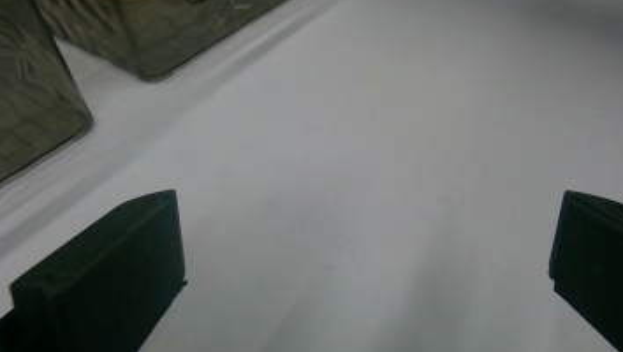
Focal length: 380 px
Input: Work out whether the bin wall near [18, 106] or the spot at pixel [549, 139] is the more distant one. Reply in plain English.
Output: Between the bin wall near [18, 106] and the spot at pixel [549, 139], the one lying at greater depth is the spot at pixel [549, 139].
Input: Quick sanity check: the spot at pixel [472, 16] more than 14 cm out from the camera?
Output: yes
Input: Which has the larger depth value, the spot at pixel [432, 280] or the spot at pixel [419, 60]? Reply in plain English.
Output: Of the spot at pixel [432, 280] and the spot at pixel [419, 60], the one farther from the camera is the spot at pixel [419, 60].
